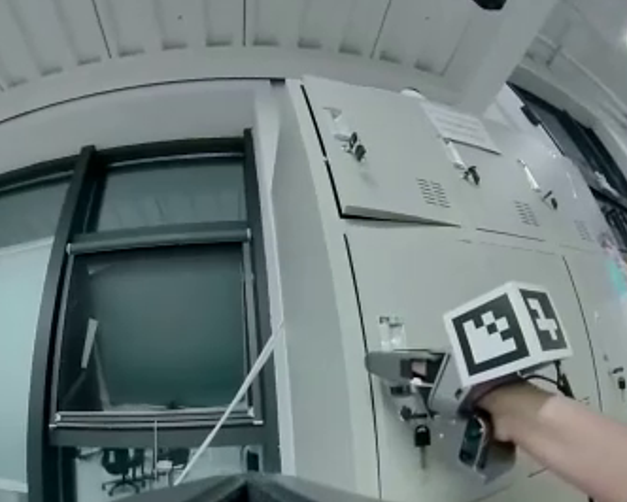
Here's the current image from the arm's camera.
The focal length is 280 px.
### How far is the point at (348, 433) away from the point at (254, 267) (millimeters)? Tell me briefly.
Just about 931 mm.

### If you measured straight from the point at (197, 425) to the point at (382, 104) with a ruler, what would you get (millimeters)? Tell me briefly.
1102 mm

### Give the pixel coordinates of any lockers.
(391, 291)

